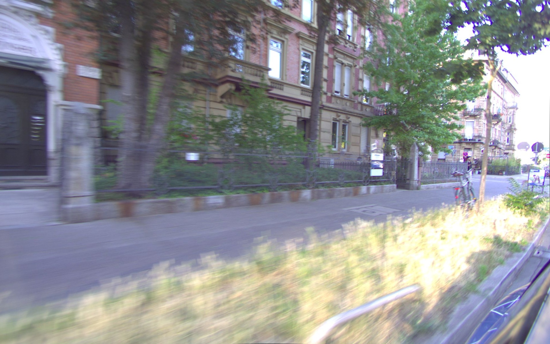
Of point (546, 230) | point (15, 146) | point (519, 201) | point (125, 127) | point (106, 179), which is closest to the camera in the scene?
point (125, 127)

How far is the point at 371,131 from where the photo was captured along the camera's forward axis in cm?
2083

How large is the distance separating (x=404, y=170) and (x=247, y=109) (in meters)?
9.00

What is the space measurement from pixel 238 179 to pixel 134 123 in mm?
2738

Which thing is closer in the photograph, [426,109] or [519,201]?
[519,201]

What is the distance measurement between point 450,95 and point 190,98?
15572 millimetres

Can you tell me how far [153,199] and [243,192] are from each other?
2.11 metres

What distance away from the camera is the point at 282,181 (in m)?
7.89

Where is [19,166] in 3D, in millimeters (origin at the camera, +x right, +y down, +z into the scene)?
(-7297, -75, 8221)

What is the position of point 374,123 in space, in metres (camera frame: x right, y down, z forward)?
(6.93, -2.89, 19.14)

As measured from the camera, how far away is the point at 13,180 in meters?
7.89

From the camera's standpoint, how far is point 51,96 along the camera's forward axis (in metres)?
8.34

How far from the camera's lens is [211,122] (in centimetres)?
1015

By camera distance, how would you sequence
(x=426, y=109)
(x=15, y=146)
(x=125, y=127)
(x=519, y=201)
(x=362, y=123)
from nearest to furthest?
1. (x=125, y=127)
2. (x=519, y=201)
3. (x=15, y=146)
4. (x=426, y=109)
5. (x=362, y=123)

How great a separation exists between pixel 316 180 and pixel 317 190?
0.66 m

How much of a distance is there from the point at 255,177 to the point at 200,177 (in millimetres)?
1817

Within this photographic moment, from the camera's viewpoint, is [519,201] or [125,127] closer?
[125,127]

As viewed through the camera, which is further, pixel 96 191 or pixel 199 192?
pixel 199 192

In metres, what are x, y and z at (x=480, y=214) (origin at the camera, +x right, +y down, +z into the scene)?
(4.50, 0.94, 6.13)

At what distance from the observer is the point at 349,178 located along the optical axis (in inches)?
388

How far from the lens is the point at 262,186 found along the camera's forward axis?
7391 millimetres

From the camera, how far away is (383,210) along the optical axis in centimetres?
712

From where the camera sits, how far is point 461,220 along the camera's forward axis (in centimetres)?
598
